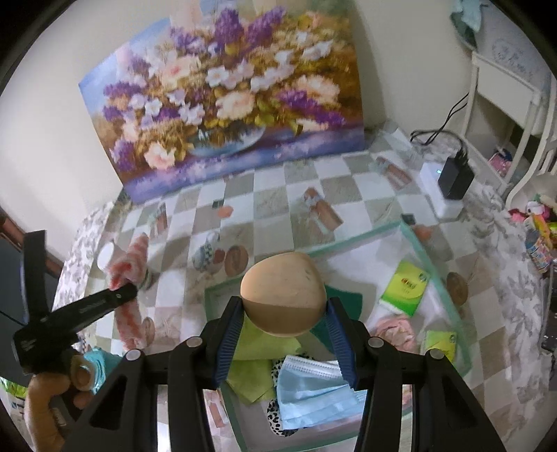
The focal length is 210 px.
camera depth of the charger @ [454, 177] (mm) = 227
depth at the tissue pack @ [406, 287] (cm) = 22.0
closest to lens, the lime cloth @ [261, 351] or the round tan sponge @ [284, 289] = round tan sponge
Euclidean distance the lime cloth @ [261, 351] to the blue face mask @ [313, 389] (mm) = 76
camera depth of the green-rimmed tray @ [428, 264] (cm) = 22.7
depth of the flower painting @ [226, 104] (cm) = 32.6
